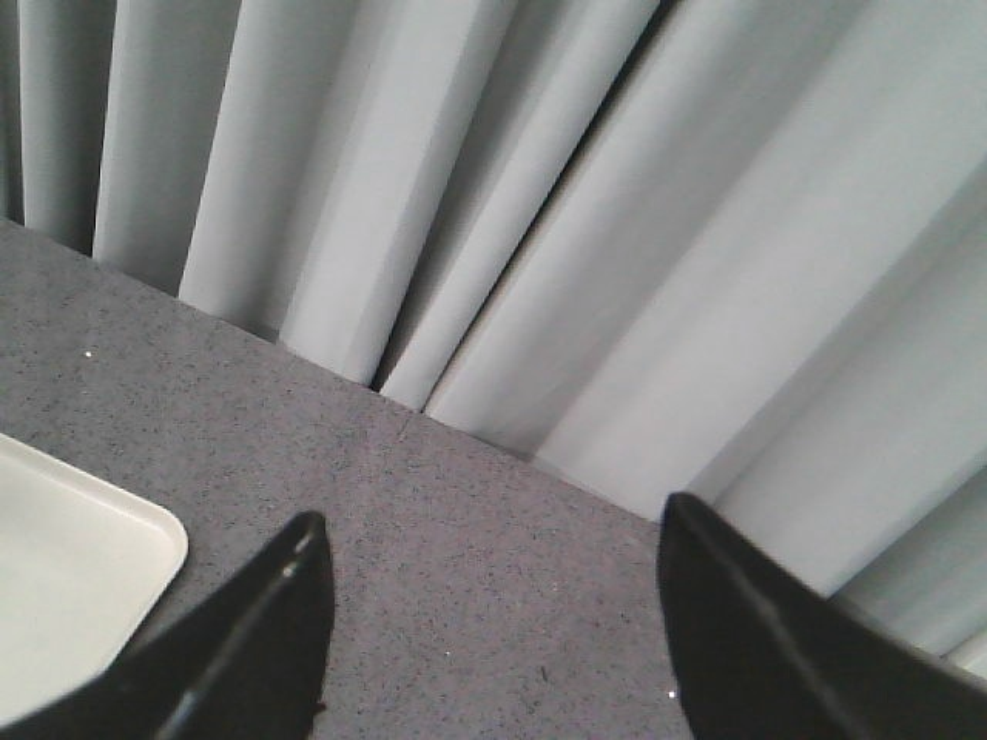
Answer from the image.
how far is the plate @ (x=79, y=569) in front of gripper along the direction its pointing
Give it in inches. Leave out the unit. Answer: 11.3
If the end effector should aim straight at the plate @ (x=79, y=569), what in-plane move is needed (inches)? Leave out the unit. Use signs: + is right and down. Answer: [-9.9, 8.4]
